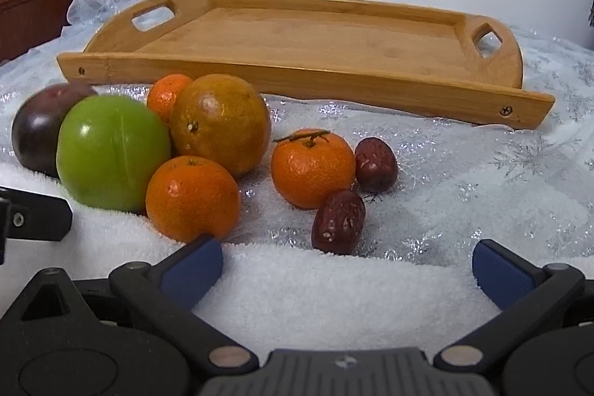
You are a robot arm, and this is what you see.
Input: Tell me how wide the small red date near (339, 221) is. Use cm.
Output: roughly 2.0 cm
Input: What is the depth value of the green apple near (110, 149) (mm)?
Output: roughly 150 mm
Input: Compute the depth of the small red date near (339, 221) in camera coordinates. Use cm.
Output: roughly 16.0 cm
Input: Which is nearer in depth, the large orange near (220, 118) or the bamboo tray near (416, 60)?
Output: the large orange
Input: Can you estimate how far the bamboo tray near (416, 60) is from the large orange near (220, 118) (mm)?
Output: roughly 201 mm
